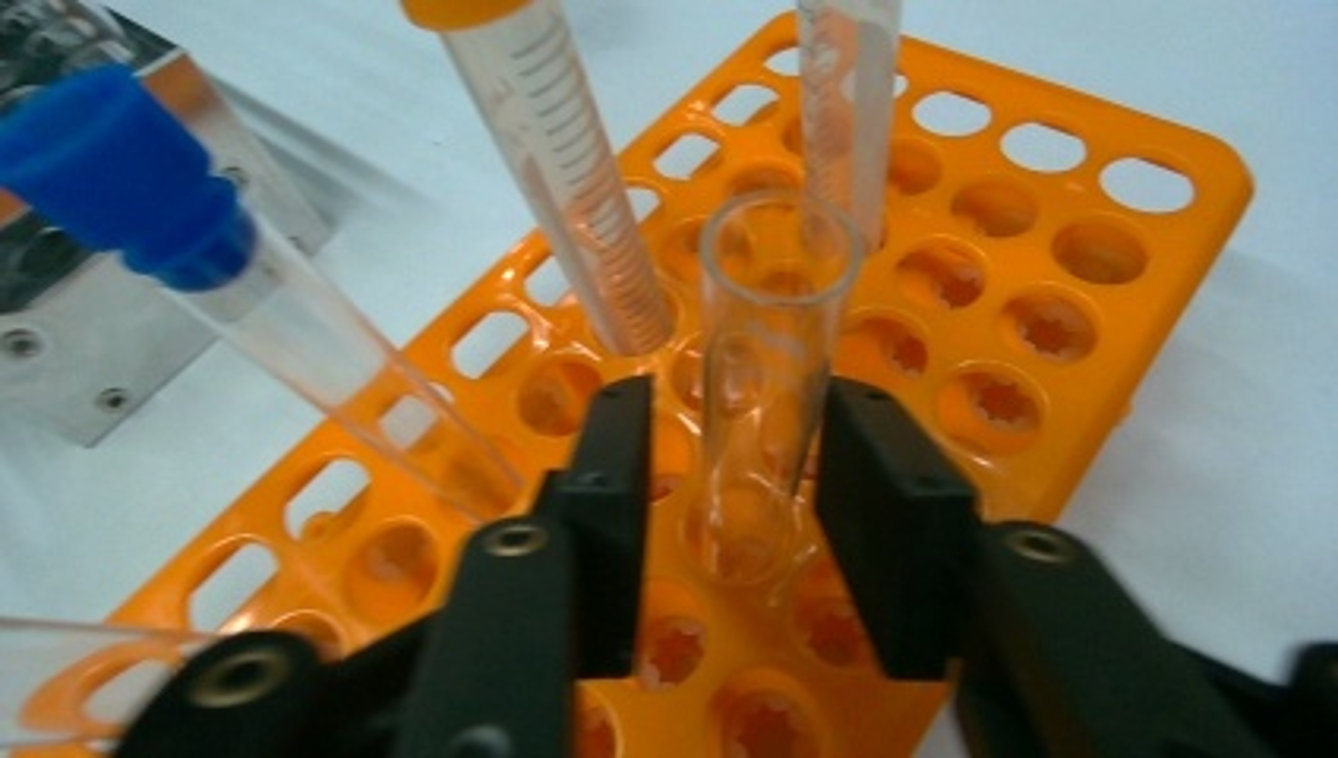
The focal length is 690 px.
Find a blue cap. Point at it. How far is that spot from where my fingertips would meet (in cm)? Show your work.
Where the fingertips would meet: pixel (723, 419), depth ≈ 11.2 cm
Blue cap: pixel (105, 162), depth ≈ 6.3 cm
Forward = object depth - fingertip depth = 6.3 - 11.2 = -4.9 cm
Right of the fingertips ≈ -6.1 cm
Down from the fingertips ≈ -2.6 cm
Total distance = √(forward² + right² + down²) = √((-4.9)² + (-6.1)² + (-2.6)²) = 8.2 cm
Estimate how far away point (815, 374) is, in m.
0.063
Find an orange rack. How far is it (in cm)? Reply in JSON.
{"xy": [1065, 203], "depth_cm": 14.4}
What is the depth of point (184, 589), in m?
0.129
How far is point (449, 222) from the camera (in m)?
0.239
